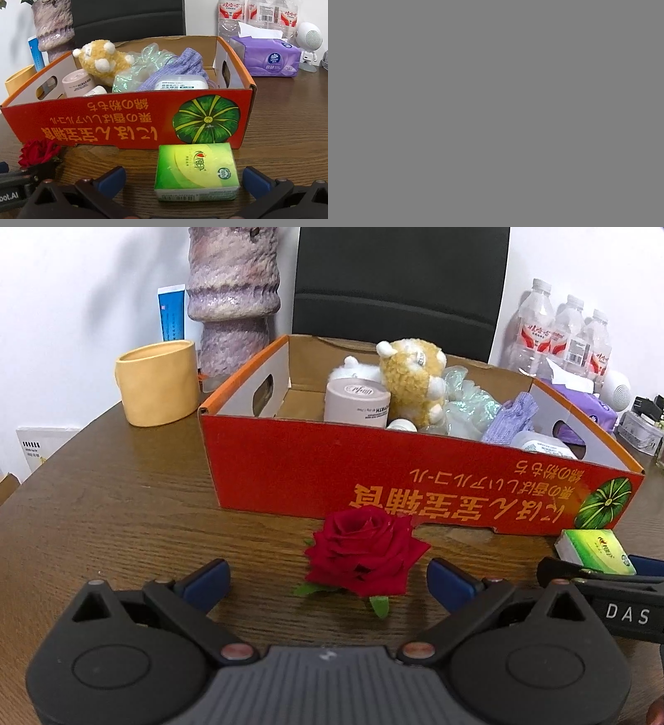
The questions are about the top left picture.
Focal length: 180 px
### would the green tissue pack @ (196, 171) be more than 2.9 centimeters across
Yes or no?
yes

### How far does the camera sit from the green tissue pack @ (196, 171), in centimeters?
The z-distance from the camera to the green tissue pack @ (196, 171) is 14.0 centimeters.

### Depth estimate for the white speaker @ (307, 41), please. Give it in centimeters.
The camera is separated from the white speaker @ (307, 41) by 34.3 centimeters.

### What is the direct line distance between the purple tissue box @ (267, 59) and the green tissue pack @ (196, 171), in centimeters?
In the real scene, the purple tissue box @ (267, 59) and the green tissue pack @ (196, 171) are separated by 27.5 centimeters, point to point.

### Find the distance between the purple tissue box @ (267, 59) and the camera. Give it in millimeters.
From the viewpoint of this photo, the purple tissue box @ (267, 59) is 302 millimeters away.

